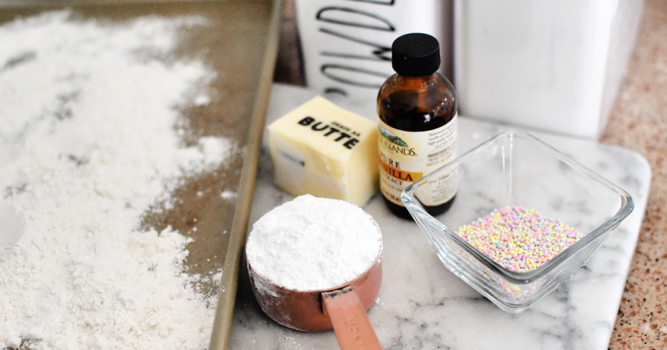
Operator: Teleop here, how wide is the vanilla extract bottle at column 416, row 124 so I can set the jaws (cm)?
Robot: 3.9 cm
Operator: Teleop here, how wide is the brown glass bottle at column 416, row 107 so I can set the jaws (cm)?
Robot: 4.0 cm
Operator: Teleop here, how wide is the black bottle cap so I can set the jaws (cm)?
Robot: 2.4 cm
